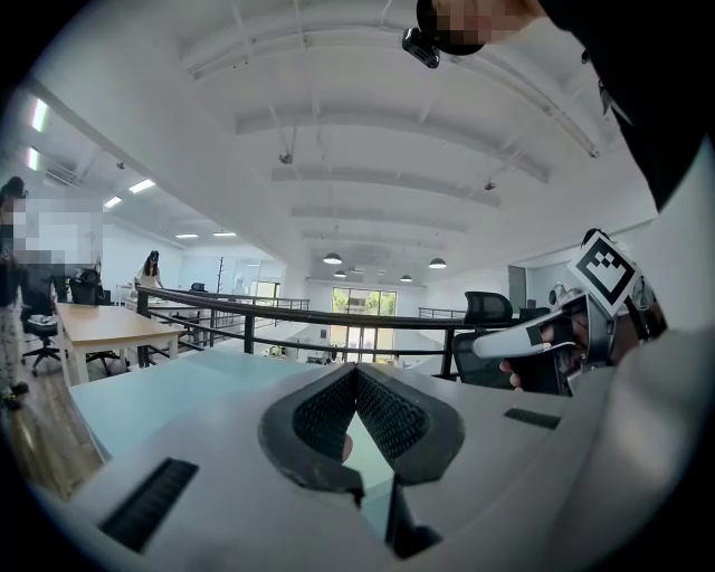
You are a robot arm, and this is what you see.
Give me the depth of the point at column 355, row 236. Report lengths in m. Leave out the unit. 5.923
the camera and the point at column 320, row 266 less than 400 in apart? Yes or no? Yes.
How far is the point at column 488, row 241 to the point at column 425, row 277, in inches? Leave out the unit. 120.7
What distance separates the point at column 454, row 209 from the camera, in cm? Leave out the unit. 399.3
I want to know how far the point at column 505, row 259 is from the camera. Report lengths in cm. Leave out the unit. 358.3
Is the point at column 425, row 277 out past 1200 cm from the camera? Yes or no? No.
